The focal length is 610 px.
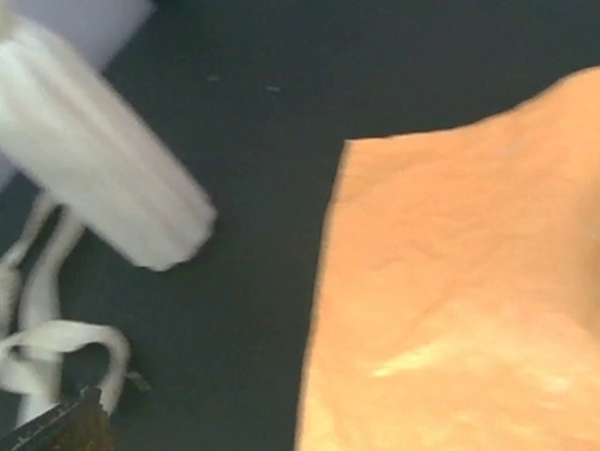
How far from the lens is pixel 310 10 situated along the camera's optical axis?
2.168 feet

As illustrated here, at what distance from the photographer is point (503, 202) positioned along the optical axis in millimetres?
405

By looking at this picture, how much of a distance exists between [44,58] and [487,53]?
0.346 metres

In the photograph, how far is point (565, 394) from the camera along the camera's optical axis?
331 millimetres

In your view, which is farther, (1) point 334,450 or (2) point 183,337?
(2) point 183,337

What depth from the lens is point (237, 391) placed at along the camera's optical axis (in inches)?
16.83

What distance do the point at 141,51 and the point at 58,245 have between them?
0.926ft

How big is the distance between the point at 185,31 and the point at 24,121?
38.7 centimetres

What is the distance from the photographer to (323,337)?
0.417 meters

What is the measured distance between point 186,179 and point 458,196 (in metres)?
0.221

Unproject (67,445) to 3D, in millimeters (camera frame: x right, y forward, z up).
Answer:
(-31, 85, -29)

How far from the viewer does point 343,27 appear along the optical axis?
61.8cm

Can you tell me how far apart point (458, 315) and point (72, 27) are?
2.120 feet

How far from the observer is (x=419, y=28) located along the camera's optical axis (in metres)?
0.570

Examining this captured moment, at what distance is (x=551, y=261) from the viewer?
357mm

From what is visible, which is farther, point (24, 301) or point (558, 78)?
point (24, 301)

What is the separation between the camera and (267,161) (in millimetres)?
549

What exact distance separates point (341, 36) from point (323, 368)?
0.354m

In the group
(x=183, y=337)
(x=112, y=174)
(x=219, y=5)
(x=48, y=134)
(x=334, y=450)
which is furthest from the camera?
(x=219, y=5)

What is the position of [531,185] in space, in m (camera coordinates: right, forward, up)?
(0.156, 0.395, 0.027)

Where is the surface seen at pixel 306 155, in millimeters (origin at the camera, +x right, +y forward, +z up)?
(6, 533, 61)

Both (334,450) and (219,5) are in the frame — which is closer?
(334,450)

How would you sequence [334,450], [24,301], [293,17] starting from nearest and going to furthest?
[334,450], [24,301], [293,17]
